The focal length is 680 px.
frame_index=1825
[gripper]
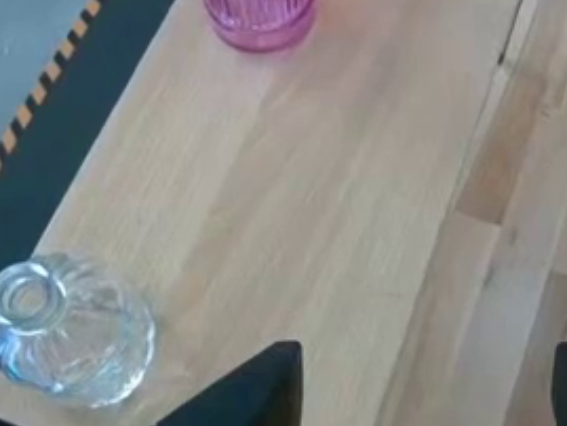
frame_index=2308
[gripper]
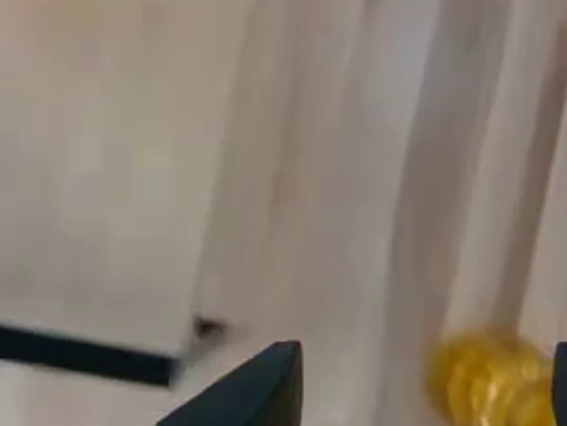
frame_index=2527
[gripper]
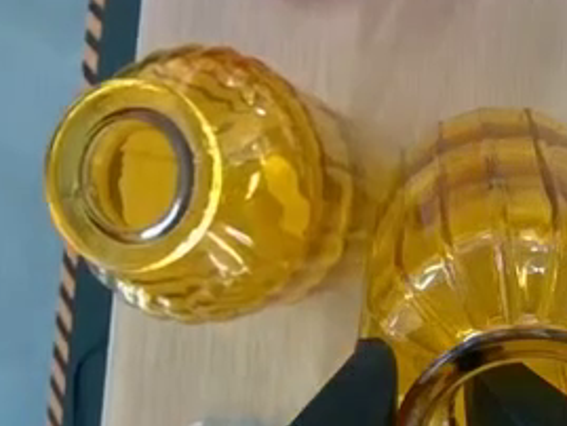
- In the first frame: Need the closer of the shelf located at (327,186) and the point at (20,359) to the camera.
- The point at (20,359)
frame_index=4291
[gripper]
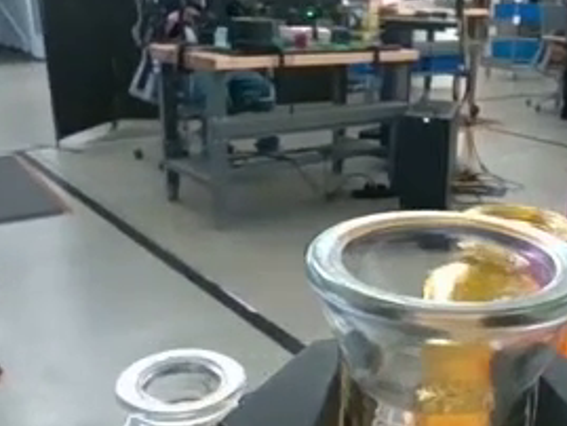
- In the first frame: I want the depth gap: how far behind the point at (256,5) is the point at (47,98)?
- 121.4 centimeters
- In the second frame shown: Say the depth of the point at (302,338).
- 39.1 centimeters
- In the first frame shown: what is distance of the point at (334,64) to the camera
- 40.5 centimeters
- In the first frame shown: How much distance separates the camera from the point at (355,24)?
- 41.5 centimeters
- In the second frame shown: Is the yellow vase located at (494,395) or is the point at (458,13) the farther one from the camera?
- The point at (458,13)
